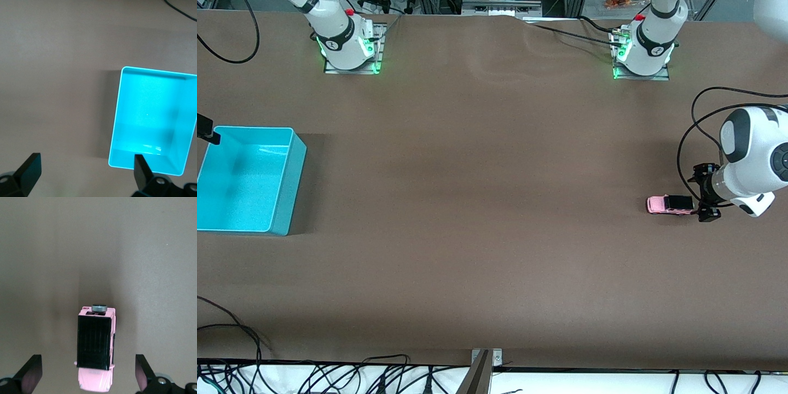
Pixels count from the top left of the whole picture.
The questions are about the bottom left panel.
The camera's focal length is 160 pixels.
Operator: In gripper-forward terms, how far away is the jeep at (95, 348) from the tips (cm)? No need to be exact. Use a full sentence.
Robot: The forward distance from the fingertips along the gripper's axis to the jeep at (95, 348) is 4 centimetres.
